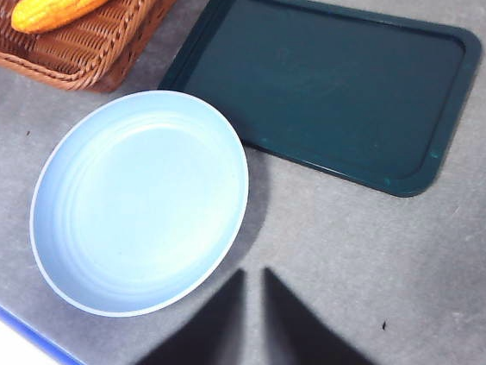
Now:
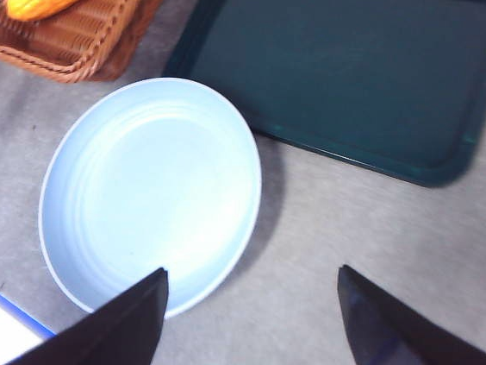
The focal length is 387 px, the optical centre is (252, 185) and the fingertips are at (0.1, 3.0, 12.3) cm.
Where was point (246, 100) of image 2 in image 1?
[236, 114]
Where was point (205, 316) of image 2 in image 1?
[190, 312]
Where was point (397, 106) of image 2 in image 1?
[371, 125]
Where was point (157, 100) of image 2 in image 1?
[152, 111]
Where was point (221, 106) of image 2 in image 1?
[213, 119]
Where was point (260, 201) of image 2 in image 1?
[246, 207]
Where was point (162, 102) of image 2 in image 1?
[157, 113]
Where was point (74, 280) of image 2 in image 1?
[62, 277]
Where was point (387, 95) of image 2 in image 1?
[362, 115]
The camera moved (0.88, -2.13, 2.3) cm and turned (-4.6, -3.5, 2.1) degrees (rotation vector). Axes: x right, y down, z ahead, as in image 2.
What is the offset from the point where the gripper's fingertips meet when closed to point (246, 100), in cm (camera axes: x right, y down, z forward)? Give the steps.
Match in image 1: (236, 114)
Lens distortion: small
With the camera's turn undone = (236, 114) rotated by (4.6, 3.5, -2.1) degrees = (256, 82)
Parallax in y = 82 - 100 = -18 px
Pixels from centre = 82 - 185 = -103 px
Depth = (focal length · move down - pixels from centre · move ahead) / parallax = (387 · (-2.13) - (-103) · 2.3) / (-18) = (-824.31 - (-236.9)) / (-18) = -587.41 / (-18) = 32.6 cm
Right of the camera = (x - centre x) · depth / focal length = (246 - 252) · 32.6 / 387 = -0.5 cm
Down from the camera = (y - centre y) · depth / focal length = (100 - 185) · 32.6 / 387 = -7.2 cm
From the fingertips = (right, down, depth) - fingertips = (-0.5, -7.2, 32.6) - (0.1, 3.0, 12.3) = (-0.6, -10.2, 20.3) cm
Between the fingers? no
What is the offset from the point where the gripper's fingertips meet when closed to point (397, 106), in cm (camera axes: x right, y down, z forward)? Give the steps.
Match in image 1: (371, 125)
Lens distortion: small
With the camera's turn undone = (371, 125) rotated by (4.6, 3.5, -2.1) degrees = (397, 86)
Parallax in y = 86 - 106 = -20 px
Pixels from centre = 86 - 185 = -99 px
Depth = (focal length · move down - pixels from centre · move ahead) / parallax = (387 · (-2.13) - (-99) · 2.3) / (-20) = (-824.31 - (-227.7)) / (-20) = -596.61 / (-20) = 29.8 cm
Right of the camera = (x - centre x) · depth / focal length = (397 - 252) · 29.8 / 387 = 11.2 cm
Down from the camera = (y - centre y) · depth / focal length = (106 - 185) · 29.8 / 387 = -6.1 cm
From the fingertips = (right, down, depth) - fingertips = (11.2, -6.1, 29.8) - (0.1, 3.0, 12.3) = (11.1, -9.1, 17.5) cm
Between the fingers? no
